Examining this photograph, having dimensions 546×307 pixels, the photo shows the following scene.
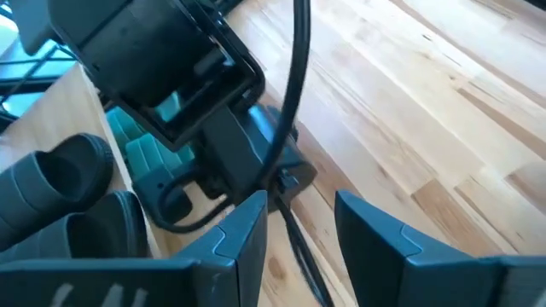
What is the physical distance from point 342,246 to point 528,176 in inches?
13.05

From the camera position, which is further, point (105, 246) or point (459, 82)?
point (459, 82)

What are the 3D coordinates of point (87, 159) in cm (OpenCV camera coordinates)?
(-22.8, 0.7, 32.8)

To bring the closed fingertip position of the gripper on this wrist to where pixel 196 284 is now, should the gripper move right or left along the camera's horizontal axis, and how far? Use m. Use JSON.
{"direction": "left", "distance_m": 0.021}

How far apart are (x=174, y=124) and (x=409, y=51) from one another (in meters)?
0.35

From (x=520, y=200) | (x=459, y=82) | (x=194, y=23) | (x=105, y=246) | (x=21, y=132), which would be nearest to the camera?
(x=194, y=23)

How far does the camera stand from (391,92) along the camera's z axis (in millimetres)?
387

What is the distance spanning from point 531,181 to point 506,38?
18.5 centimetres

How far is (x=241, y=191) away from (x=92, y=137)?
0.860 feet

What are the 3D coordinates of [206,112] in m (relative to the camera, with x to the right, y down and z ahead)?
(-0.047, -0.027, 0.180)

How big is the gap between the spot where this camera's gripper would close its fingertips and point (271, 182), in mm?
69

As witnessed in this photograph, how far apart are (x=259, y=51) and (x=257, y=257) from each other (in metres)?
0.47

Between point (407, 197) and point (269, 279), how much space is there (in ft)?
0.69

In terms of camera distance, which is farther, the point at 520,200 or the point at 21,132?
the point at 21,132

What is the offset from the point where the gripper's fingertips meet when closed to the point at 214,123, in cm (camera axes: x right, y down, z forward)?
(-5.2, -3.9, 7.1)

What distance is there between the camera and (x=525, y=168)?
1.011ft

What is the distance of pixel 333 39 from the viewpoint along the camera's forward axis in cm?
44.5

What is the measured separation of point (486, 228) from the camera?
306mm

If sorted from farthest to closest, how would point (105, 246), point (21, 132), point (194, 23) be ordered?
point (21, 132)
point (105, 246)
point (194, 23)

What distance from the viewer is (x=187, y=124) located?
182 mm

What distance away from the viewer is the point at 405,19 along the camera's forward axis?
40.9 cm

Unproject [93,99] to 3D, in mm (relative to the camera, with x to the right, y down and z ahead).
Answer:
(-263, -78, 389)

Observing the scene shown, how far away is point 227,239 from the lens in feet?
0.22

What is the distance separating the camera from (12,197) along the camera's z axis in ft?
1.00

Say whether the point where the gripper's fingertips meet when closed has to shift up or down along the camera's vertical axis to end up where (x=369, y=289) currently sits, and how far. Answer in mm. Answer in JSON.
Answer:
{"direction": "down", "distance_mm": 18}

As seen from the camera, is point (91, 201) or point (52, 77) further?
point (52, 77)

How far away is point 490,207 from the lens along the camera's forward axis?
0.31 meters
